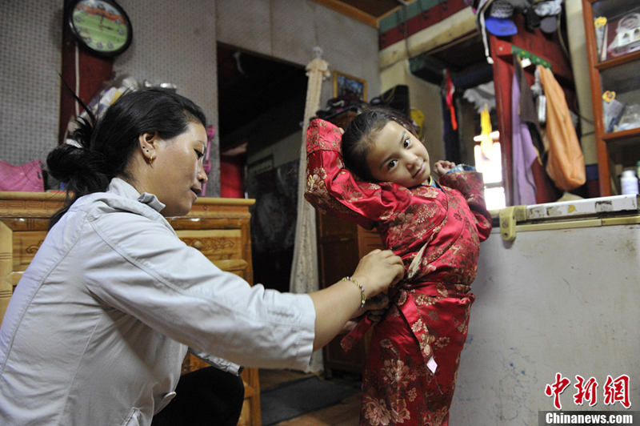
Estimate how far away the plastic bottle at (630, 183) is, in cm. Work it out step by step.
Opposite edges: (629, 169), (629, 194)
True size ≈ 14.7 cm
Apparent size = 194 - 169 = 25 px
Focal length ≈ 380 px
Distance from the camera = focal length × true size / apparent size = 380 × 14.7 / 25 = 223.4 cm
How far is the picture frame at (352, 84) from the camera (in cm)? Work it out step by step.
Opposite edges: (333, 86), (366, 86)
True size ≈ 30.8 cm
Apparent size = 366 - 333 = 33 px
Distance from the camera = focal length × true size / apparent size = 380 × 30.8 / 33 = 354.7 cm
